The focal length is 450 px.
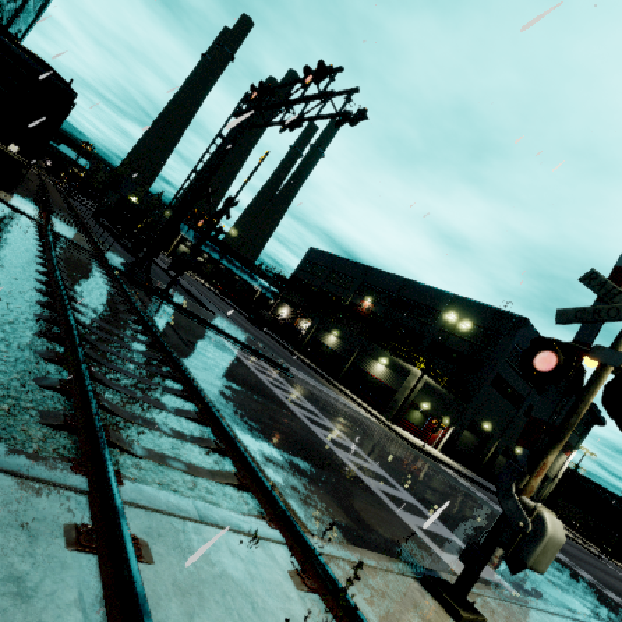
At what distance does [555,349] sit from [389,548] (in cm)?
416

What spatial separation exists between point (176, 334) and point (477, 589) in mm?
10340

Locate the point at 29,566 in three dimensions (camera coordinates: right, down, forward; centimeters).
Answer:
(-152, 139, 238)

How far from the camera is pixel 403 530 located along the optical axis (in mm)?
8821

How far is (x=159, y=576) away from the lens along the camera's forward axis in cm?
291

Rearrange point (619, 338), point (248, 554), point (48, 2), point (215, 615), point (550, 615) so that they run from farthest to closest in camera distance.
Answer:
point (48, 2), point (550, 615), point (619, 338), point (248, 554), point (215, 615)

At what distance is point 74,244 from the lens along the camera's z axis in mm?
16498

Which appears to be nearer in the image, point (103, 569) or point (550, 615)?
point (103, 569)

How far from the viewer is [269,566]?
387 centimetres

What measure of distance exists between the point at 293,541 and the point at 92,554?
7.33 ft

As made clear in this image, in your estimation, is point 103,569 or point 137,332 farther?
point 137,332

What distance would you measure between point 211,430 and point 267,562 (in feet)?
8.95

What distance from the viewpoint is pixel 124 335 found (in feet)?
29.1

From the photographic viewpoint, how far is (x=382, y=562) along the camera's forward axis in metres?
5.57

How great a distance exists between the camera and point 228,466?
18.5 ft

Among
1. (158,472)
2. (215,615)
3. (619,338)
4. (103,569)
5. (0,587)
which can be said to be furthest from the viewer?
(619,338)

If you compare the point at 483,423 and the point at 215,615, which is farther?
the point at 483,423

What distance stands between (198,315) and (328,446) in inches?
399

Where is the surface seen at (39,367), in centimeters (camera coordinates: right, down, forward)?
(-300, 64, 495)

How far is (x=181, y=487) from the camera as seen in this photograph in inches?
174

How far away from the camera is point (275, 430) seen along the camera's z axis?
396 inches

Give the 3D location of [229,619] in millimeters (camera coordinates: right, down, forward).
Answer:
(-551, 2089, 2925)

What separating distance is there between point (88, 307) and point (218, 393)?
10.5 ft
